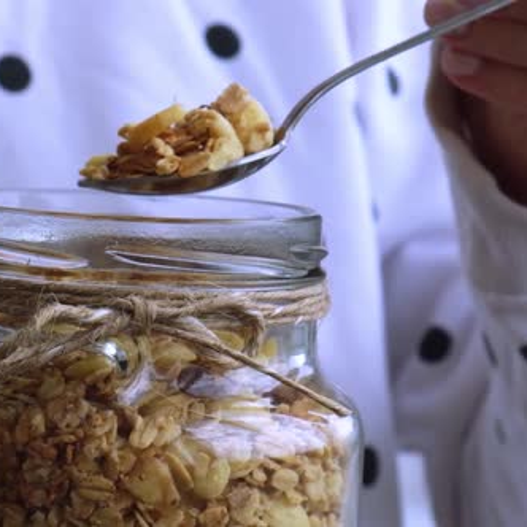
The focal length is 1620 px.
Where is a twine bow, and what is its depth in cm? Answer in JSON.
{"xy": [105, 329], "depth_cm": 30.5}
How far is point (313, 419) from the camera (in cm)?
33.0
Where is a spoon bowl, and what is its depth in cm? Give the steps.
Pixel: (192, 181)
Edges: (81, 186), (283, 150)
Size in pixels = √((283 - 81)² + (186 - 150)²) = 205 px
True size ≈ 4.3 cm
Depth = focal length · true size / size in pixels = 1620 · 4.3 / 205 = 34.0 cm
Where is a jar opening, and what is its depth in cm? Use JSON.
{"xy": [127, 234], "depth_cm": 31.8}
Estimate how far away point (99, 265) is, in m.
0.318
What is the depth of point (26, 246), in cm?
31.8
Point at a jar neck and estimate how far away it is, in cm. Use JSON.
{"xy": [275, 350], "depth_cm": 33.5}
